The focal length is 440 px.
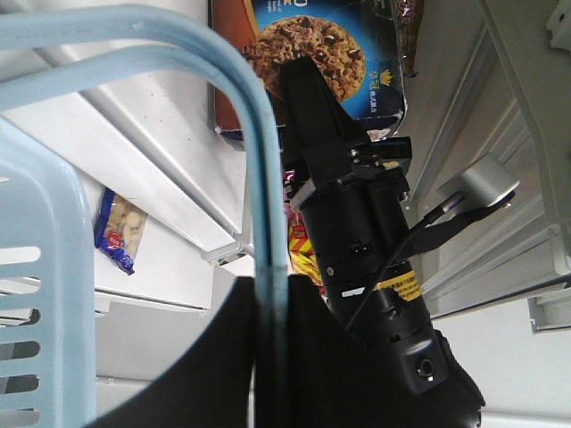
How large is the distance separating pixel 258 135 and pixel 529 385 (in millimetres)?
1335

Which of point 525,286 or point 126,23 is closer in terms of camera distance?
point 126,23

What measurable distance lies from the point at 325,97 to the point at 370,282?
4.69 inches

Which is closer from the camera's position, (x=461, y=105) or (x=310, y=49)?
(x=310, y=49)

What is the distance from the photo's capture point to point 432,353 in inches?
10.68

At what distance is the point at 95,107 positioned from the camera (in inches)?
7.27

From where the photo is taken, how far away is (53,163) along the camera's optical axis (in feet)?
0.709

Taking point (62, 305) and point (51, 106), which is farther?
point (62, 305)

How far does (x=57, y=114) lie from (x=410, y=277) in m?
0.214

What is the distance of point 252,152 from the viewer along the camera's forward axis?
4.23 inches

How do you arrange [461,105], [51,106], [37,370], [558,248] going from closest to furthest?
1. [51,106]
2. [37,370]
3. [558,248]
4. [461,105]

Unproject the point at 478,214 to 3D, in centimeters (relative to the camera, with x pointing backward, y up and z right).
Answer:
(-26.2, -1.2, 11.8)

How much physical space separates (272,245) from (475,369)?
4.229 ft

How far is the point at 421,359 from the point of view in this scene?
0.268 m

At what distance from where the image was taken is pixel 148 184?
242 millimetres

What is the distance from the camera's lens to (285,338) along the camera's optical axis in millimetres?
96

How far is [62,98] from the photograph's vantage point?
17.2 cm

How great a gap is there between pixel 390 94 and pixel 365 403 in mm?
259

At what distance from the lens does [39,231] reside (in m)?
0.224

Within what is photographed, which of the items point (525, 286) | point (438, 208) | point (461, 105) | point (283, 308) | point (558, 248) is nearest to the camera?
point (283, 308)

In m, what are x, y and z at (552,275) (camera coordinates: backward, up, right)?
(-0.402, -0.074, 0.247)

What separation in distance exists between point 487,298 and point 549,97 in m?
0.338

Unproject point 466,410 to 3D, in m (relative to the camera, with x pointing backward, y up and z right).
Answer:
(-0.269, -0.131, 0.114)
